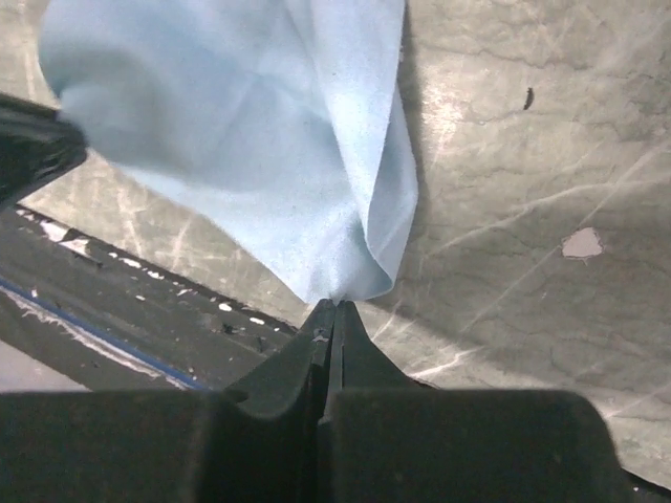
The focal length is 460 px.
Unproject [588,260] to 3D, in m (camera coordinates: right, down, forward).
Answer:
(0.068, 0.002, 0.119)

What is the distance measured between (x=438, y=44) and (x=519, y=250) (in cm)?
6.0

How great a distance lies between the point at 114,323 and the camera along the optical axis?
0.242 m

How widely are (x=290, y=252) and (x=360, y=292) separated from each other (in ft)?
0.084

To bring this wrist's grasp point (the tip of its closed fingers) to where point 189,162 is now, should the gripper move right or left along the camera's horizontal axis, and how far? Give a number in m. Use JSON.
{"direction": "left", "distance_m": 0.044}

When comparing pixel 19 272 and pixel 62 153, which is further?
pixel 19 272

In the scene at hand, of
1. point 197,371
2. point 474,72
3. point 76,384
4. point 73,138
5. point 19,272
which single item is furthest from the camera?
point 76,384

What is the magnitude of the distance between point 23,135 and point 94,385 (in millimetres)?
201

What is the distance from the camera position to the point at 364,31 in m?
0.112

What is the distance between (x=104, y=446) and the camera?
0.103ft

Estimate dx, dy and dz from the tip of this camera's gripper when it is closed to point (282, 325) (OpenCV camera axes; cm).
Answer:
(-2.2, 1.2, 3.7)

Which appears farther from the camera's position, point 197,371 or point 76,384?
point 76,384

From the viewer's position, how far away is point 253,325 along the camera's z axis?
194 mm

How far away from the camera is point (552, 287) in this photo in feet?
0.419

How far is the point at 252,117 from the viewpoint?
131 millimetres

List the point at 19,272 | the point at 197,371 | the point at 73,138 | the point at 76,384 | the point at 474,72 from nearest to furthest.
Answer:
the point at 474,72
the point at 73,138
the point at 197,371
the point at 19,272
the point at 76,384

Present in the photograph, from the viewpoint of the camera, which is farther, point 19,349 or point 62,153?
point 19,349

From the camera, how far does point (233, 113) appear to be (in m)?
0.131

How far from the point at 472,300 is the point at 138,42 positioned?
121mm

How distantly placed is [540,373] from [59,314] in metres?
0.252

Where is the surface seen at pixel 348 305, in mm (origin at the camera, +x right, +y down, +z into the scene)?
(4, 16, 134)

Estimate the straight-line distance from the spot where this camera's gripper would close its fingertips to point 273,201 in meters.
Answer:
0.039

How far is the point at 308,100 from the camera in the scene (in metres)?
0.126

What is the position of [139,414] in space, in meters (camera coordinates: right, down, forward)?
(-0.014, 0.012, 0.033)

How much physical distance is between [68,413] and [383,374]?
0.059 metres

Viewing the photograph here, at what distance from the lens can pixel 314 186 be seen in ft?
0.440

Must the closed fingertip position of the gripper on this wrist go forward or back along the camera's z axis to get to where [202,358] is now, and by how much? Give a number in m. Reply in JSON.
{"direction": "forward", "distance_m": 0.073}
